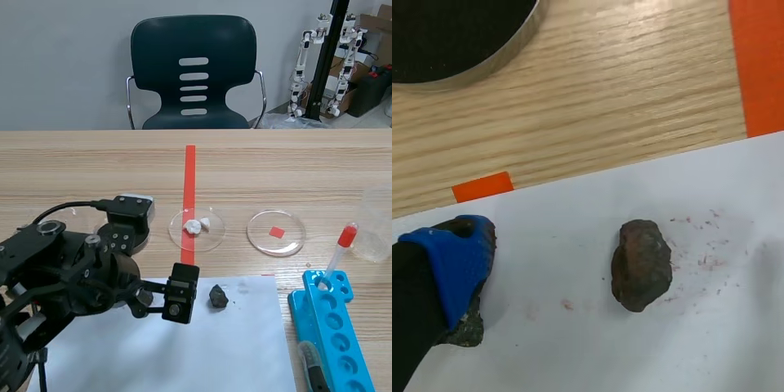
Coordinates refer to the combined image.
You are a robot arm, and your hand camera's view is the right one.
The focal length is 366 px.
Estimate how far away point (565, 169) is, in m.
0.125
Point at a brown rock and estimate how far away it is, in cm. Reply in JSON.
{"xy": [641, 263], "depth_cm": 11.1}
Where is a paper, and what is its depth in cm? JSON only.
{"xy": [719, 371], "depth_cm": 14.1}
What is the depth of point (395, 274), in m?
0.074
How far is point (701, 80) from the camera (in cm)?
12.2
